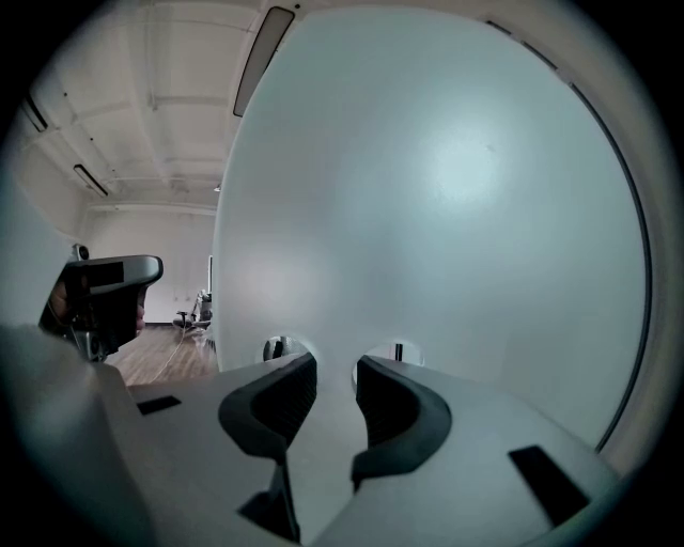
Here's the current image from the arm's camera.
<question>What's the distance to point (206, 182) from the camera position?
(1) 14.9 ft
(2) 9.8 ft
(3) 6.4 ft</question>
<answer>2</answer>
